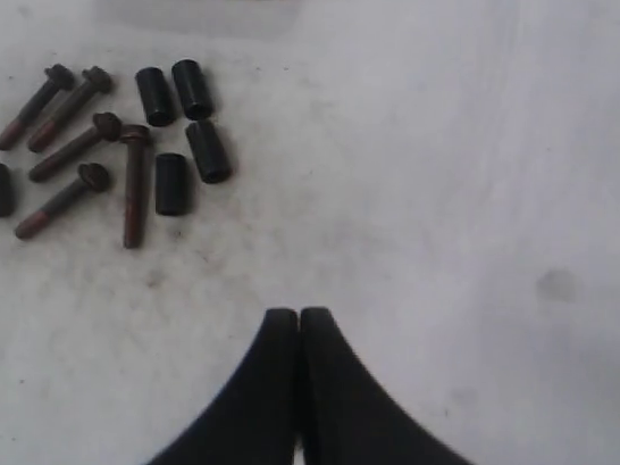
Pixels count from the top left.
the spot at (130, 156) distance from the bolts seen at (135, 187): 19 millimeters.
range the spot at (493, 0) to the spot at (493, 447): 219 millimeters.
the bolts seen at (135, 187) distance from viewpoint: 332 millimeters.
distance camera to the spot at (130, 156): 334 millimeters.
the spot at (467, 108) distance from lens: 284 millimeters.
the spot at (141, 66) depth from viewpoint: 361 millimeters.
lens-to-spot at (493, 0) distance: 291 millimeters.
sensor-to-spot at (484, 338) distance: 259 millimeters.
